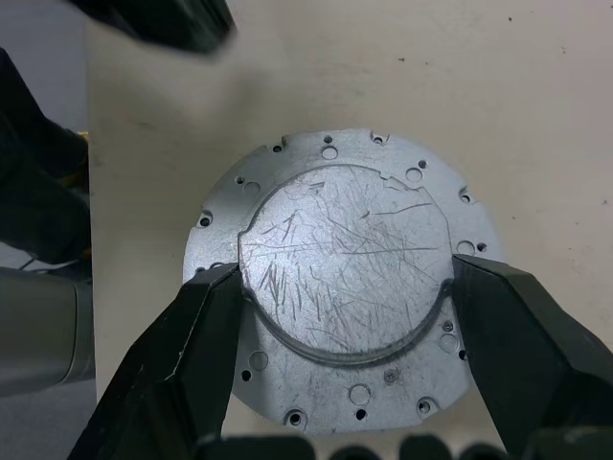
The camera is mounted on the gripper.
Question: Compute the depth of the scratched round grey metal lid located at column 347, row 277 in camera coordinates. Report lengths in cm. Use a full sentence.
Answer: From the lens, the scratched round grey metal lid located at column 347, row 277 is about 9.5 cm away.

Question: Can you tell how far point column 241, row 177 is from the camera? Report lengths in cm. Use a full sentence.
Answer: Relative to the camera, point column 241, row 177 sits at a depth of 11.4 cm.

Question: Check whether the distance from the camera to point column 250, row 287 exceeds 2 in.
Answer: Yes.

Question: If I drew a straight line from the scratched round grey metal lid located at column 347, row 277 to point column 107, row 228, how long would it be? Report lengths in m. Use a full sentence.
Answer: In the real scene, the scratched round grey metal lid located at column 347, row 277 and point column 107, row 228 are separated by 0.096 m, point to point.

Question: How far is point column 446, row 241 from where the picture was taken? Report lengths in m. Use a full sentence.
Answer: Point column 446, row 241 appears at a camera distance of 0.099 m.

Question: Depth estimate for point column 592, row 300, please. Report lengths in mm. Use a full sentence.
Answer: Point column 592, row 300 appears at a camera distance of 136 mm.

